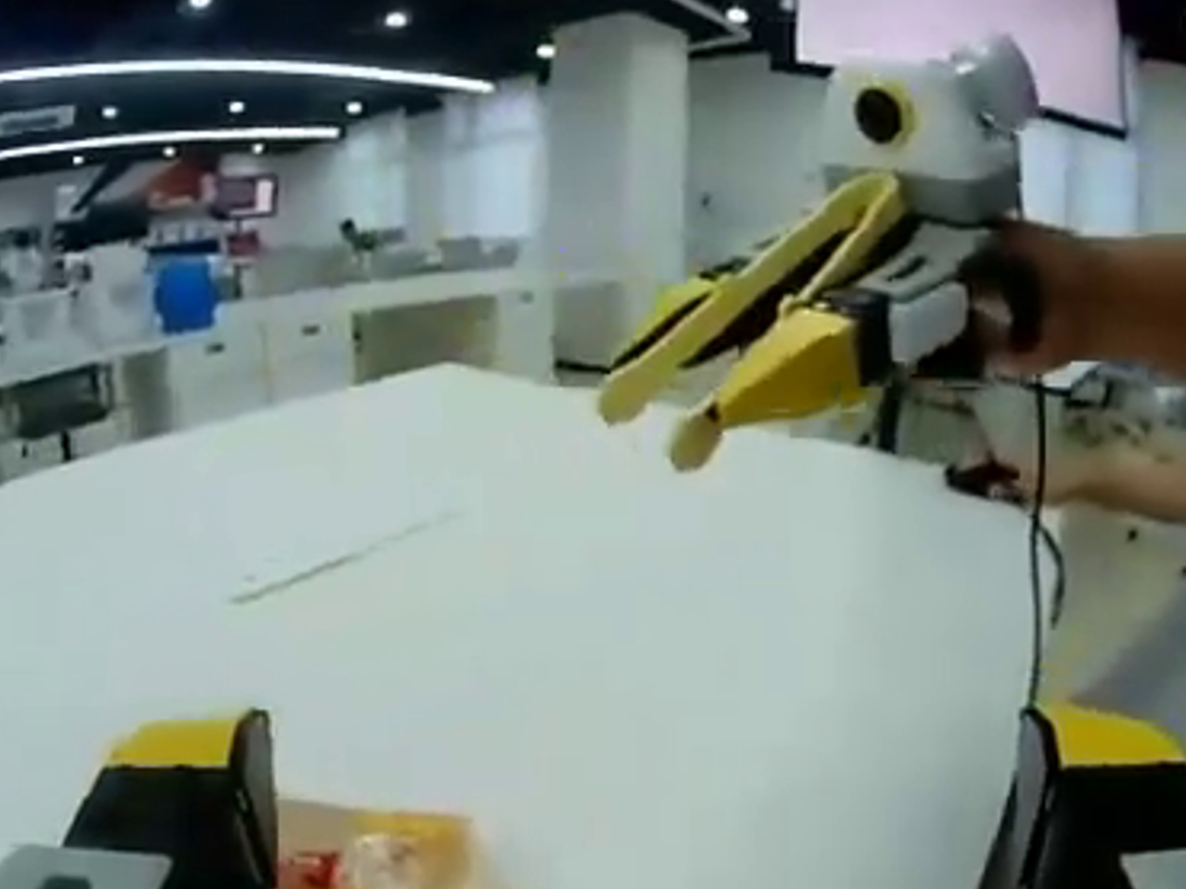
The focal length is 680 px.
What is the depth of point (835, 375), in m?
0.198
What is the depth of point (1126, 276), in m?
0.235
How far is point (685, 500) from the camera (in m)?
0.758
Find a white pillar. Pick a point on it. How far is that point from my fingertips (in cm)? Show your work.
Where the fingertips would meet: pixel (615, 695), depth: about 12.4 cm
White pillar: pixel (624, 68), depth: about 418.5 cm
Forward = object depth - fingertip depth = 418.5 - 12.4 = 406.1 cm
Right of the fingertips: about -2.3 cm
Down from the fingertips: about -257.0 cm
Straight-line distance = sqrt(forward^2 + right^2 + down^2) = sqrt(406.1^2 + (-2.3)^2 + (-257.0)^2) = 480.6 cm
